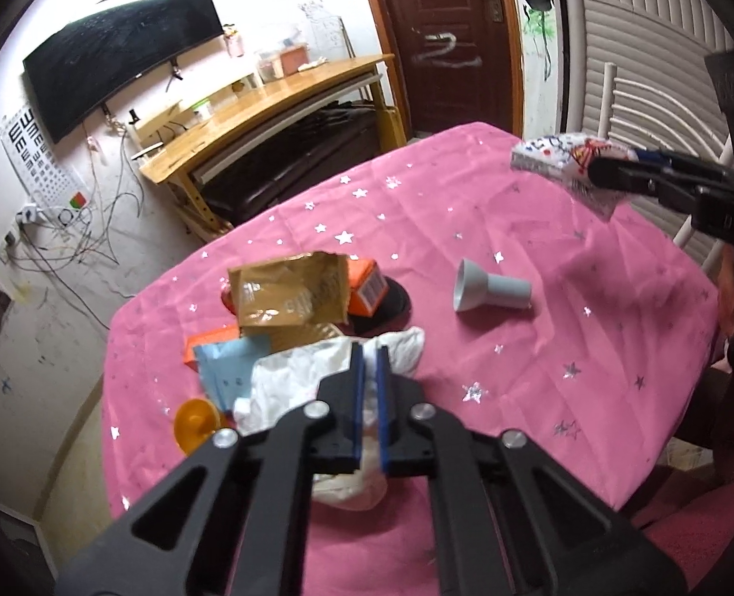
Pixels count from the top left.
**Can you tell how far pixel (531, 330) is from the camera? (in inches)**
6.4 in

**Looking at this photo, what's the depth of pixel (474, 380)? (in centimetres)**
15.6 cm

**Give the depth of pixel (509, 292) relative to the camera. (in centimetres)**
16.5 cm

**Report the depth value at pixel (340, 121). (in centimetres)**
117.7 cm

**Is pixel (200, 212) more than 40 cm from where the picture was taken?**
yes

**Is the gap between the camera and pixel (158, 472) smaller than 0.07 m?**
no

